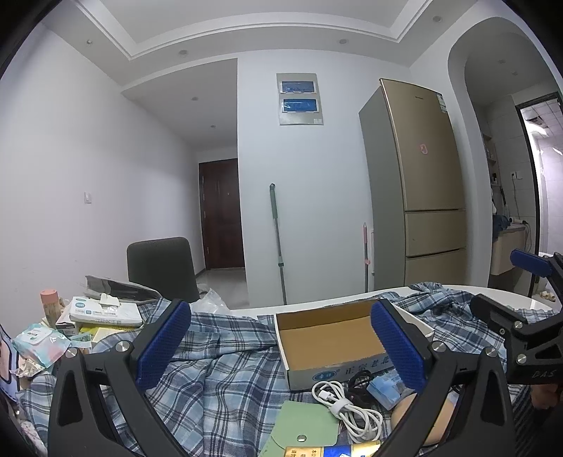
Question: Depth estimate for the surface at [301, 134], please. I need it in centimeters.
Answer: 145.9 centimeters

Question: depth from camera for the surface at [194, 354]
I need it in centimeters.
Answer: 29.6 centimeters

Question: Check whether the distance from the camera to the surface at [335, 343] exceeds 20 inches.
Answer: No

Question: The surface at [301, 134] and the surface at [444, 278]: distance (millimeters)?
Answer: 1395 millimeters

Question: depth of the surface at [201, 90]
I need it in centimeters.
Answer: 186.0 centimeters

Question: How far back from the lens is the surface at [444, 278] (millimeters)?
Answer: 1045 millimeters

